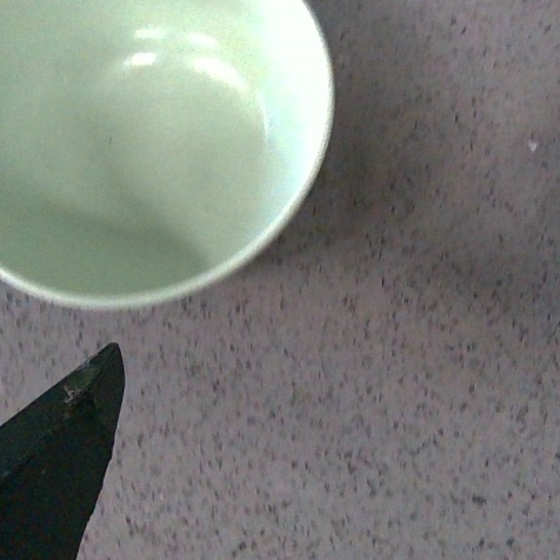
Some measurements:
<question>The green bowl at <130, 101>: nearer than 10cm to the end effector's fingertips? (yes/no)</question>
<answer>No</answer>
